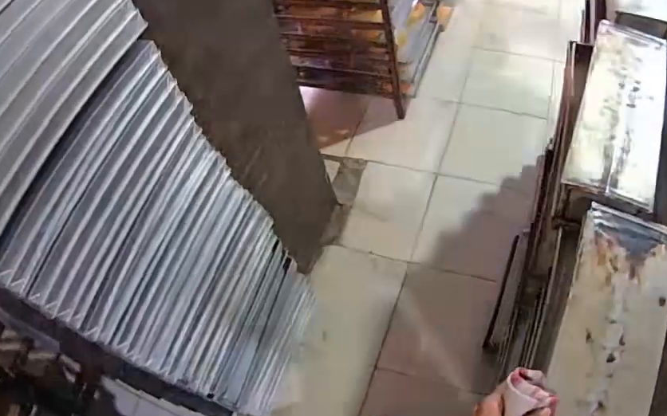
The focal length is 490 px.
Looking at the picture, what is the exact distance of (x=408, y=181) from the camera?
192.2cm

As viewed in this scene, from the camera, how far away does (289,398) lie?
144.1 cm

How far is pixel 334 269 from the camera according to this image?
173.5cm

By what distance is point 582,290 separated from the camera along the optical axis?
21.42 inches

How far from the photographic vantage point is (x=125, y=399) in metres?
1.585

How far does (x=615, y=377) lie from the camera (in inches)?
19.09

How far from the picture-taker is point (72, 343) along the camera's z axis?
5.215ft

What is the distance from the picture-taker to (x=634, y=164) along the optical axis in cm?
62.2
